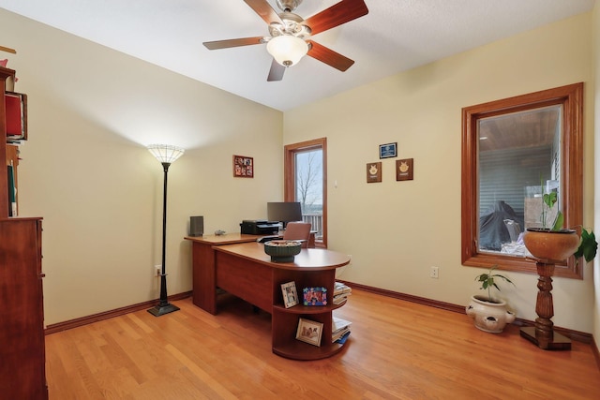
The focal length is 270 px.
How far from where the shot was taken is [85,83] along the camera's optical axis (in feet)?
8.25

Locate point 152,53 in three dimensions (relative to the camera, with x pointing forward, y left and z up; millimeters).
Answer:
(2754, 1518, 1503)

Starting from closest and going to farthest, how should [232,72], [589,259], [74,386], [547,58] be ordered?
[74,386] < [589,259] < [547,58] < [232,72]

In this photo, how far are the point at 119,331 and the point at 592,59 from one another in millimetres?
4504

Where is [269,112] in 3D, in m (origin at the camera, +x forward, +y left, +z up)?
(4.25, 0.48, 1.38)

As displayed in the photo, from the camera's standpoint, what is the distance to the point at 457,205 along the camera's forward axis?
2.74 metres

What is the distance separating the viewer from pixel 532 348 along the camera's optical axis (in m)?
2.04

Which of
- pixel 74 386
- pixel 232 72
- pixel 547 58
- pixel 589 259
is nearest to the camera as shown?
pixel 74 386

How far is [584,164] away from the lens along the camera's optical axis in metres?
2.13

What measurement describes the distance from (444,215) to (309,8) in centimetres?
232

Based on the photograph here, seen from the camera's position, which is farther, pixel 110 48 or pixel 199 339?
pixel 110 48

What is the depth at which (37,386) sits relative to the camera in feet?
4.12

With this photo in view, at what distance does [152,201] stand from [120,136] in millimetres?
735

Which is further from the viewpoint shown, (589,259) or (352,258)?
(352,258)

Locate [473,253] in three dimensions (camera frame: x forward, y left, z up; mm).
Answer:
(2727, -1770, -544)

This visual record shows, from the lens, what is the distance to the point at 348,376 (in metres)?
1.73

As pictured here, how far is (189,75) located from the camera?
3209 mm

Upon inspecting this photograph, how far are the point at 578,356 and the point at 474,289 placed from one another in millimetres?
813

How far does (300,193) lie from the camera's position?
174 inches

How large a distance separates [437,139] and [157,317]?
11.2 feet

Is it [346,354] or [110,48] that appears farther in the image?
[110,48]

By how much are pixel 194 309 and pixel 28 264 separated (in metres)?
1.84

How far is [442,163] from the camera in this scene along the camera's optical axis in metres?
2.85
